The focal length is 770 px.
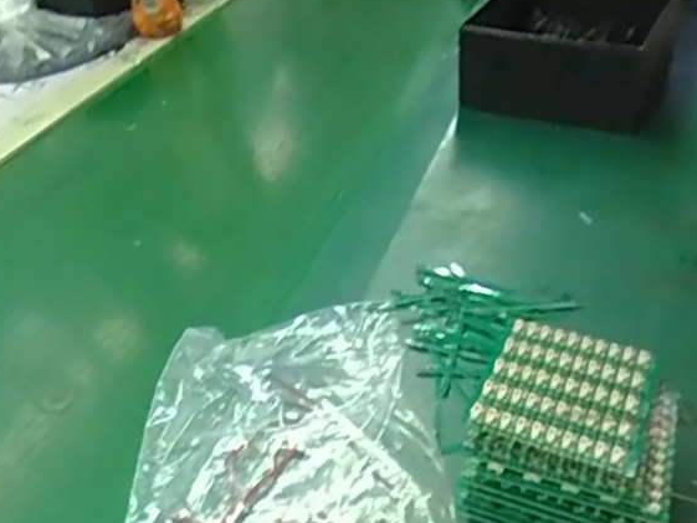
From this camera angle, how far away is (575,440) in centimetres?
36.0

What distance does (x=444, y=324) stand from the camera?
1.737ft

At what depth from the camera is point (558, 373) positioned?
1.305 feet

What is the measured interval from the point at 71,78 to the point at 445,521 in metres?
0.815

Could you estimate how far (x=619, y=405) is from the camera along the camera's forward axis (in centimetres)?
37.6

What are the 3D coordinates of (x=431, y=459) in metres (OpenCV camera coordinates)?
(0.047, 0.110, 0.436)

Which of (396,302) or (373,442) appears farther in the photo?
(396,302)

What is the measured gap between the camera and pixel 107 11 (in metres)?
1.085

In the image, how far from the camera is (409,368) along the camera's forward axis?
0.499 meters

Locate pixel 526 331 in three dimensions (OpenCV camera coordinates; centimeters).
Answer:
(9.8, 3.8, 42.5)

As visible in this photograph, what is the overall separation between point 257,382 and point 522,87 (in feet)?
1.682

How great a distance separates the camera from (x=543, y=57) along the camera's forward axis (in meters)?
0.780

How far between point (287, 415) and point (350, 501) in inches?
2.83

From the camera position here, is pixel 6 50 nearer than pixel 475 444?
No

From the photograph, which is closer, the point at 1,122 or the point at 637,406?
the point at 637,406

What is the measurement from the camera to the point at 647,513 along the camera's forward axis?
0.352 meters

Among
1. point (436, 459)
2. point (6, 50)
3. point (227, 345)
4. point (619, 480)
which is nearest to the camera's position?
point (619, 480)

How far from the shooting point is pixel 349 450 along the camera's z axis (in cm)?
44.7

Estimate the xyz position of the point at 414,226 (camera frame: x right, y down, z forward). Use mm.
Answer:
(55, -29, 637)

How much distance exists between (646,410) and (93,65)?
879mm

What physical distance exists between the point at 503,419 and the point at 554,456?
2.9 cm

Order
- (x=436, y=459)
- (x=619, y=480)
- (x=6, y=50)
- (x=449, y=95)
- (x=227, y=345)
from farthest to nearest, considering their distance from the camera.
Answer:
(x=6, y=50), (x=449, y=95), (x=227, y=345), (x=436, y=459), (x=619, y=480)
